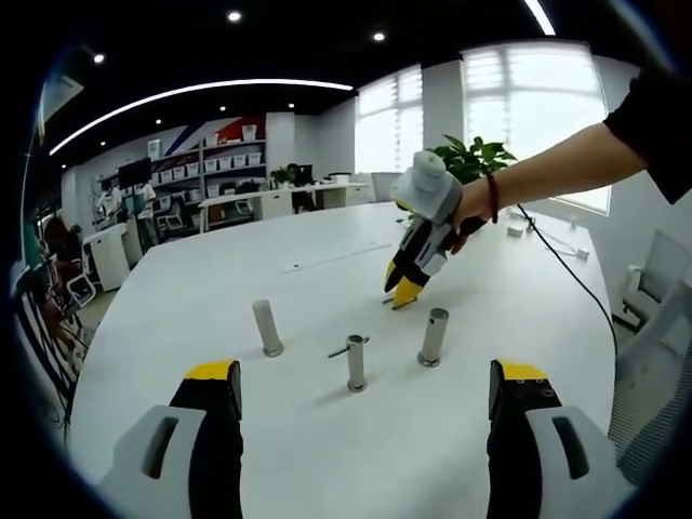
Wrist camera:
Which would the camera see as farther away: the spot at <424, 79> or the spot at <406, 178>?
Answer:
the spot at <424, 79>
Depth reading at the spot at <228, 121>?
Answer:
roughly 394.1 cm
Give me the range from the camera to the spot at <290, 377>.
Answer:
roughly 20.7 cm
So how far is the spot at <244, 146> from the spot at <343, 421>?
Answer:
roughly 549.8 cm
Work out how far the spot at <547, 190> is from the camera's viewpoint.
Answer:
roughly 19.7 cm
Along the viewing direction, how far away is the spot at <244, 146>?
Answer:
roughly 418.4 cm
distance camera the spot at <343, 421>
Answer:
roughly 16.3 cm
